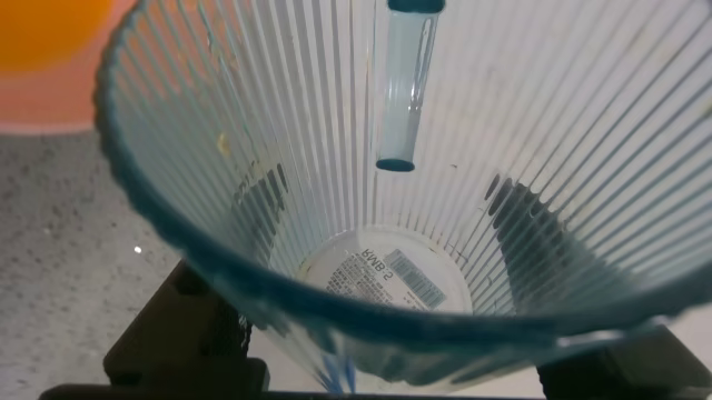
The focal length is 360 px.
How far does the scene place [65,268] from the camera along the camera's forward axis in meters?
0.180

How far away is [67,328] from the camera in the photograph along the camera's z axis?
0.614 ft

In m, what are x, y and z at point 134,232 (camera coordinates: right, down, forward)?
(-0.132, 0.017, 0.216)

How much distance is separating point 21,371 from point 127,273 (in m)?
0.064

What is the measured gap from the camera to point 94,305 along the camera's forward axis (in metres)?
0.200

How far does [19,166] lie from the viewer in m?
0.153

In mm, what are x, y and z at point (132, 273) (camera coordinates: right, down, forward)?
(-136, 43, 221)

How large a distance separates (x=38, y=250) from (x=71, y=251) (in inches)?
0.62

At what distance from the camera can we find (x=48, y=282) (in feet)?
0.570

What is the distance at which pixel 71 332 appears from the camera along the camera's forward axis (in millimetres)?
190

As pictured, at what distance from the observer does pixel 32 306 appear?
16.9 centimetres

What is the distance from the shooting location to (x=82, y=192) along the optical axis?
0.595ft

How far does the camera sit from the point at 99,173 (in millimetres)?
187

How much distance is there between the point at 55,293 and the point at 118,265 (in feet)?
0.116

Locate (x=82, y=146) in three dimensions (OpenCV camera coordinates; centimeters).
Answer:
(-13.4, -2.9, 17.6)
